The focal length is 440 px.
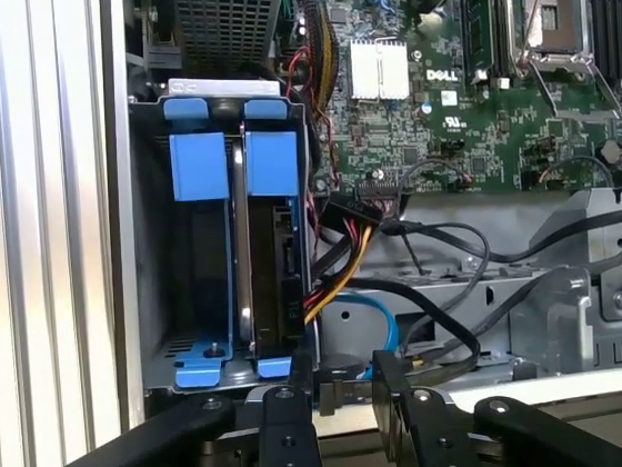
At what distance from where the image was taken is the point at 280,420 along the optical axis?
0.10m

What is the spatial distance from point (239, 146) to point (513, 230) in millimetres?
274

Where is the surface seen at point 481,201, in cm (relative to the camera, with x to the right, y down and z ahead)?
(14.1, -2.6, 36.3)

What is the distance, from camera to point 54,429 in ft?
1.00

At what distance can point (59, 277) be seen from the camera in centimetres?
31.0

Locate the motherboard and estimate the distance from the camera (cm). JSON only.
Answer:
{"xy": [455, 126], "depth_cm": 34.8}

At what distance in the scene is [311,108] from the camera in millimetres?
264

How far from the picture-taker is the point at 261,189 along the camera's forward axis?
0.18 metres

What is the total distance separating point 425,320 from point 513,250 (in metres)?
0.17

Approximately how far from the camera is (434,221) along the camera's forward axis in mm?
355

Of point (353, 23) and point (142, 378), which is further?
point (353, 23)

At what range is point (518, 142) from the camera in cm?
35.9

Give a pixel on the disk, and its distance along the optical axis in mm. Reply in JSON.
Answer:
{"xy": [267, 264], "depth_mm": 184}

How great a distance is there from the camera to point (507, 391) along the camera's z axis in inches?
7.09

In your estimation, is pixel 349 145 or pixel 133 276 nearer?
pixel 133 276

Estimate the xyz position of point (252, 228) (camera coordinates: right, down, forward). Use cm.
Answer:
(-2.4, -0.2, 18.3)

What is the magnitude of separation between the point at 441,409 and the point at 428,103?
272 mm

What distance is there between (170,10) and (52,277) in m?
0.21

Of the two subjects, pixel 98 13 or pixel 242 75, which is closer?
pixel 242 75
